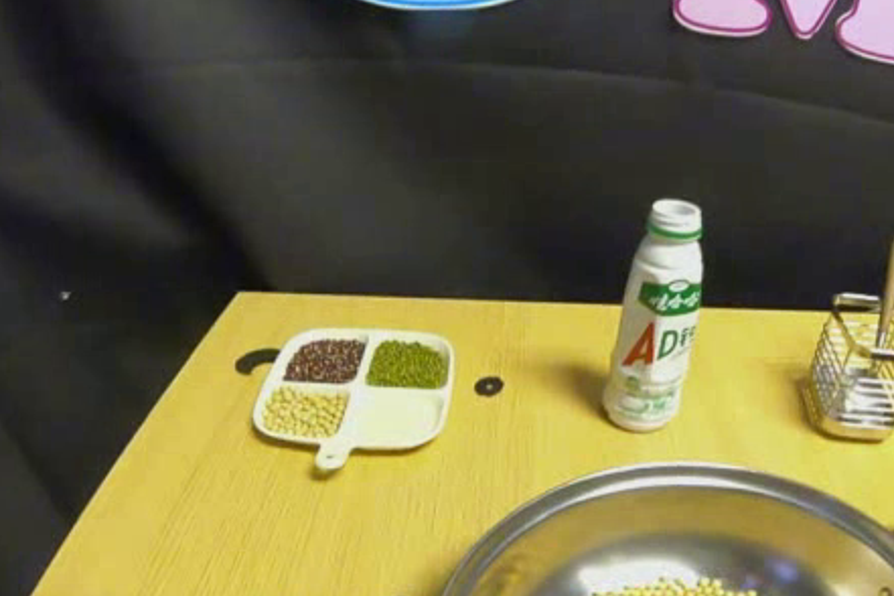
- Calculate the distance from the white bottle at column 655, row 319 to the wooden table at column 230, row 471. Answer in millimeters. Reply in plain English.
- From the white bottle at column 655, row 319 to the wooden table at column 230, row 471 it is 342 mm.
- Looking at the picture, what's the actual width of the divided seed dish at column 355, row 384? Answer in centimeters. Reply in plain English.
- The estimated width of the divided seed dish at column 355, row 384 is 16.1 cm.
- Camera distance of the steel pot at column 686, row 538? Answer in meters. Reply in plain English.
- The depth of the steel pot at column 686, row 538 is 0.358 m.
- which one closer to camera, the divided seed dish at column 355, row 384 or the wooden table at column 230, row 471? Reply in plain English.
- In this photo, of the divided seed dish at column 355, row 384 and the wooden table at column 230, row 471, the one closer to the camera is the wooden table.
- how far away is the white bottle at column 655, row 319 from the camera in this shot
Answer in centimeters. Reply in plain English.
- The distance between the lens and the white bottle at column 655, row 319 is 45.6 cm.
